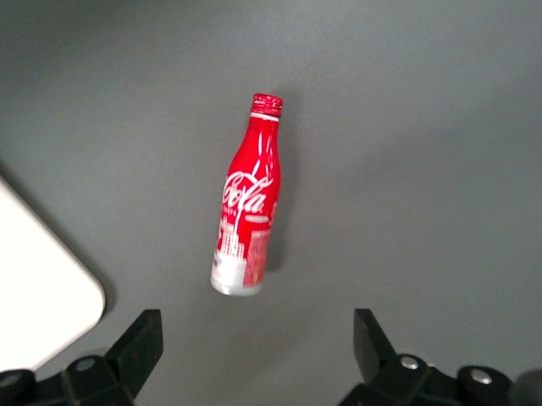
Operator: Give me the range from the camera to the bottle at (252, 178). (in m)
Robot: 0.285 m.
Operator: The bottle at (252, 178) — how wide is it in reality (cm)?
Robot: 4.9 cm.
